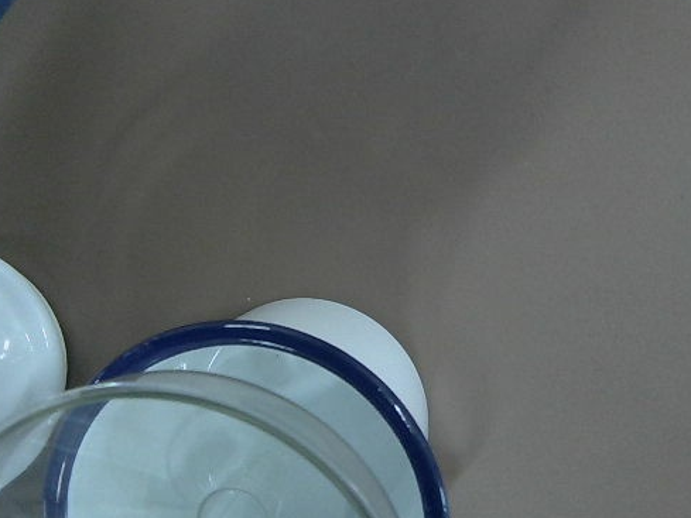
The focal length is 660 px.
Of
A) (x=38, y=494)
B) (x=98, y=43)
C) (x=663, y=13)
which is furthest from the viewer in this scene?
(x=98, y=43)

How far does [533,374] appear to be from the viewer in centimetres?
25.9

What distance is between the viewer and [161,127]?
0.272 m

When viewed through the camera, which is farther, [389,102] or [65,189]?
[65,189]

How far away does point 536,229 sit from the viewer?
25.5cm

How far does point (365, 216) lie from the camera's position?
26.4 cm

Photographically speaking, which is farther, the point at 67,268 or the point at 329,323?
the point at 67,268

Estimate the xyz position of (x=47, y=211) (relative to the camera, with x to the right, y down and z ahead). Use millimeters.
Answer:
(-127, -20, 282)

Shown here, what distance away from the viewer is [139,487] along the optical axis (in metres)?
0.191

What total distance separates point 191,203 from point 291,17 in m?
0.086

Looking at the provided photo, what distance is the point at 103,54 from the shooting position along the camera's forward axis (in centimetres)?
27.3

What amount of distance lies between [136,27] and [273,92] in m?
0.063

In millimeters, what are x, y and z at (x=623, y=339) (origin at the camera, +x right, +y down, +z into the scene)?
(109, 31, 253)

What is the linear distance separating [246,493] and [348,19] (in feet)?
0.587

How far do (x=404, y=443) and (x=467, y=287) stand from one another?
9.9 centimetres

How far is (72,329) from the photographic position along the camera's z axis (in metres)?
0.285

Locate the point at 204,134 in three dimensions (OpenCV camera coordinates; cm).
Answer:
(-5.8, -5.1, 27.0)

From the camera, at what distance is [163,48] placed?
0.885ft

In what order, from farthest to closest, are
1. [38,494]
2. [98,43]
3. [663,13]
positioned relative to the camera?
[98,43] > [663,13] > [38,494]

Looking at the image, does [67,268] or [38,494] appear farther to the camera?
[67,268]

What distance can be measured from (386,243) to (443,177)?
0.114 feet

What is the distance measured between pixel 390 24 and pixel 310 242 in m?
0.092

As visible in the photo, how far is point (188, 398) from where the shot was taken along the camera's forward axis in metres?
0.177
